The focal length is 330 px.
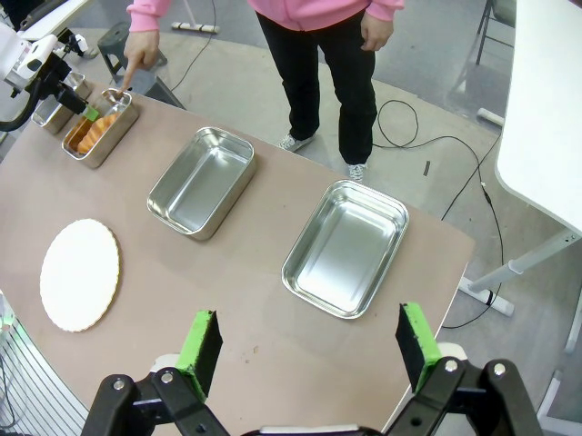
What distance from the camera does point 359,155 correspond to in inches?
56.57

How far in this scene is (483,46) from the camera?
71.12 inches

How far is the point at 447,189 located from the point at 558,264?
27.98 inches

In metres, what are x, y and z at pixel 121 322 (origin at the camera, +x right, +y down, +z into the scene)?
(-0.294, 0.169, 0.498)

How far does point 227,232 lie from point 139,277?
17.8 centimetres

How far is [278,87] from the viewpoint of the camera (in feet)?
6.096

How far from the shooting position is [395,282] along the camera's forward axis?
1.538 feet

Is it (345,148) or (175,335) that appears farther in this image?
(345,148)

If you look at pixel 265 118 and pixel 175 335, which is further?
pixel 265 118

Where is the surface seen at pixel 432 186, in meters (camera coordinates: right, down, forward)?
(0.681, -0.183, 1.482)

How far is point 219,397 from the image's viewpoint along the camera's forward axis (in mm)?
436

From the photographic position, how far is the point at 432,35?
189.0cm

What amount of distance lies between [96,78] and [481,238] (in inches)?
113.63

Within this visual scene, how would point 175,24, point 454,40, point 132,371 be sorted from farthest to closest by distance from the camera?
point 175,24 → point 454,40 → point 132,371

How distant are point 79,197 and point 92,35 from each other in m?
3.113

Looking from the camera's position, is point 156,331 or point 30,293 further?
point 30,293

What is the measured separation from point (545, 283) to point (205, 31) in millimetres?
2795

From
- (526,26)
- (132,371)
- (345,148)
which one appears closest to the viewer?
(132,371)

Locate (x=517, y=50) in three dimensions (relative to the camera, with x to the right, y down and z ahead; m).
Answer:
(0.602, -0.464, 0.633)

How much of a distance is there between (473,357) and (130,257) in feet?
4.349

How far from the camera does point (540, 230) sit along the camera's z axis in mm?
1306

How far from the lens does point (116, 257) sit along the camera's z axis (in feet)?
1.733

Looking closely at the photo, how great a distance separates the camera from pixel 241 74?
1956mm
